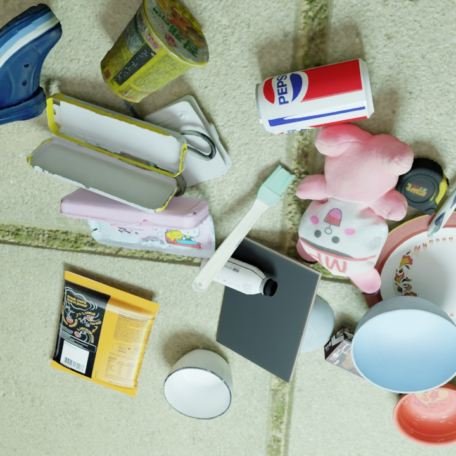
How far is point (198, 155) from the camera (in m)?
0.762
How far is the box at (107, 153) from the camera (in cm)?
75.4
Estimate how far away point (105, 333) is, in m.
0.960
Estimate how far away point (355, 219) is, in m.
0.711
